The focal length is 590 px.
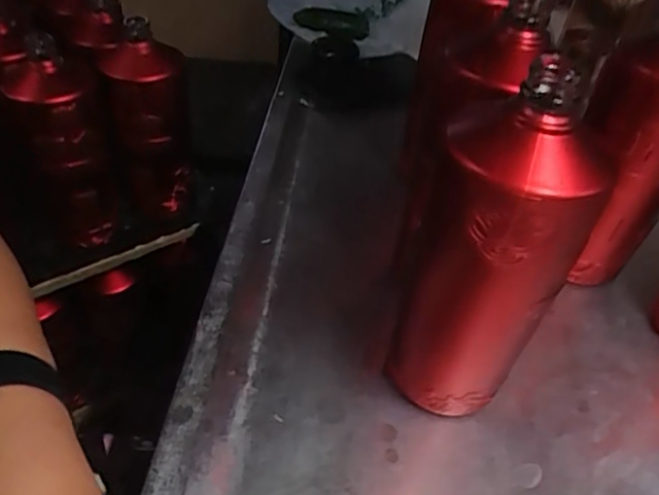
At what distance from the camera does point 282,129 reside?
62.9cm

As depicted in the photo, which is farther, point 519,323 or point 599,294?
point 599,294

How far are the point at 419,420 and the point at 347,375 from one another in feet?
0.179

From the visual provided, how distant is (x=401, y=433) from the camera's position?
1.198 ft

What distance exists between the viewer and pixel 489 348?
1.079ft

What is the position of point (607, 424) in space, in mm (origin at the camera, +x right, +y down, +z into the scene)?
(183, 116, 390)

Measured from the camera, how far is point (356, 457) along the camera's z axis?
349 mm

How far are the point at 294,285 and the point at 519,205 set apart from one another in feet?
0.741

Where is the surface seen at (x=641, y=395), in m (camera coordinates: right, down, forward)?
(0.220, 0.104, 0.417)

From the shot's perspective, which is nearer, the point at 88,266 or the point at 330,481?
the point at 330,481

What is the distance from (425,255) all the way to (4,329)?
0.279 meters

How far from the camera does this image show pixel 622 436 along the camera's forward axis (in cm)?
38.5

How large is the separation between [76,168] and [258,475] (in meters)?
0.366

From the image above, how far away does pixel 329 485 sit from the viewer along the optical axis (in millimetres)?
333

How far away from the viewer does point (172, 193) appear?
0.649 m

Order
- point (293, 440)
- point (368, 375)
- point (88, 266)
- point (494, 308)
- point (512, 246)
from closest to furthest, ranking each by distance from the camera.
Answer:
point (512, 246), point (494, 308), point (293, 440), point (368, 375), point (88, 266)

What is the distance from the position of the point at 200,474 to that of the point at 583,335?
0.301 metres

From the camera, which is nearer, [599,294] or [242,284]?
[242,284]

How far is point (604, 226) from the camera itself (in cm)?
45.2

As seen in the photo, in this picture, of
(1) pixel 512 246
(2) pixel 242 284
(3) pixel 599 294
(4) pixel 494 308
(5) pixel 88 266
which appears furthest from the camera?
(5) pixel 88 266

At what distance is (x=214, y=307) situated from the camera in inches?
16.15

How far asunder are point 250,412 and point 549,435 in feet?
0.618

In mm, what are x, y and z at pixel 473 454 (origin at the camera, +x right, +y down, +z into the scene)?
(87, 125, 356)
